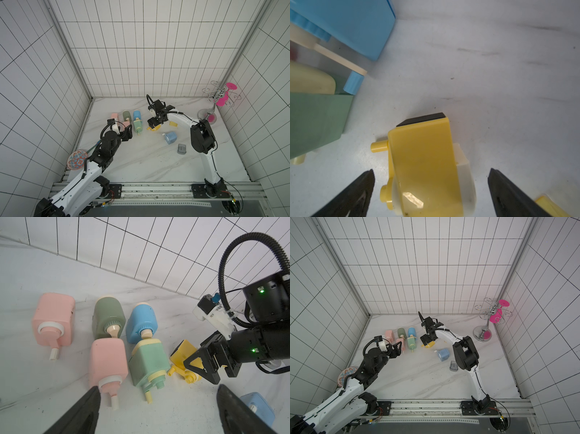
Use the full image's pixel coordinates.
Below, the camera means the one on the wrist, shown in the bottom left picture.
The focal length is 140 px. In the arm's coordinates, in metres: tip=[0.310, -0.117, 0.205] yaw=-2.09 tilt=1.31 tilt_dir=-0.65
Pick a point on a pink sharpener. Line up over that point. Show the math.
Pink sharpener: pixel (107, 361)
Where the gripper would land: (100, 433)
Error right in the picture ≈ -0.024 m (measured parallel to the ground, though from here the point appears right of the landing spot)
Error up in the picture ≈ 0.069 m
Picture right, in the arm's axes = (cos(yaw), sin(yaw)) = (cos(-2.09), sin(-2.09)) = (-0.496, -0.868)
Picture up, in the arm's axes = (-sin(yaw), cos(yaw)) = (0.868, -0.496)
Move = error right × picture right + error up × picture up = -0.024 × (-0.496, -0.868) + 0.069 × (0.868, -0.496) = (0.072, -0.013) m
Target = tip + move = (0.310, -0.117) + (0.072, -0.013) = (0.382, -0.130) m
Length of the move = √(0.072² + (-0.013)²) = 0.073 m
Lined up already (within 0.02 m)? 0.073 ≥ 0.02, so no
